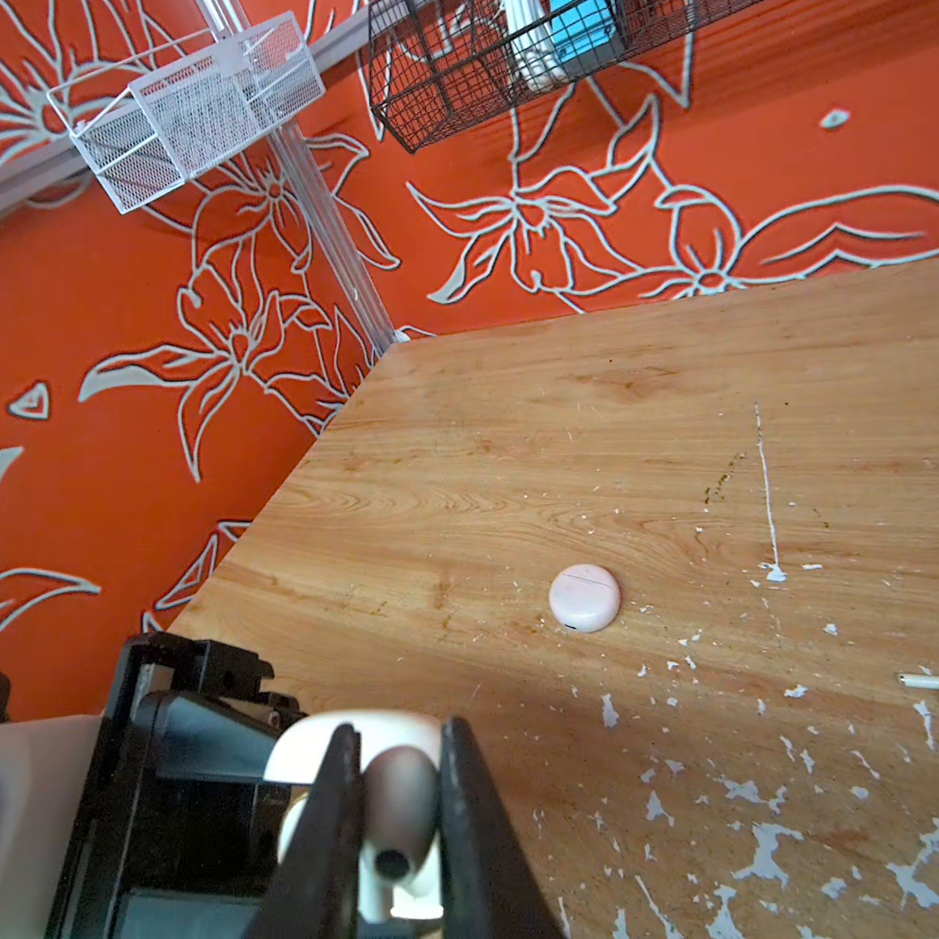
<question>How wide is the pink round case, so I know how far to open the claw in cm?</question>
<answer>5</answer>
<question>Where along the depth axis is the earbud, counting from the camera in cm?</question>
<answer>8</answer>
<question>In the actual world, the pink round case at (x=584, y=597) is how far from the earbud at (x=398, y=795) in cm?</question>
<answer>34</answer>
